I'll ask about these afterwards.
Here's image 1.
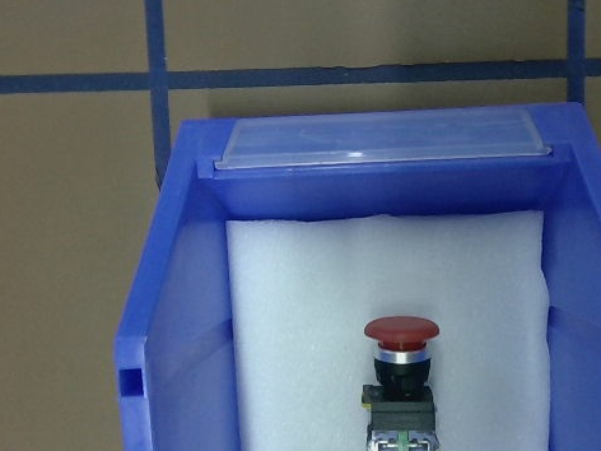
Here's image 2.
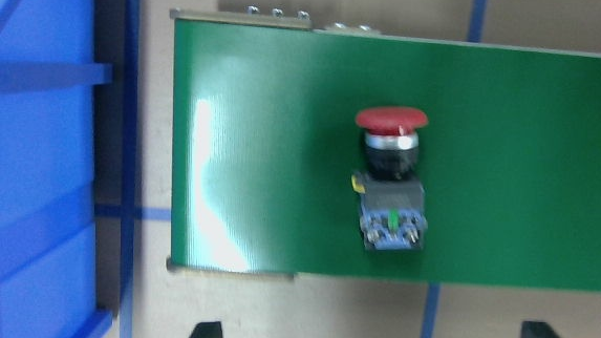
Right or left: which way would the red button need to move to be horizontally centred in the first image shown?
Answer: left
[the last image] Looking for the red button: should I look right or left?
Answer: right
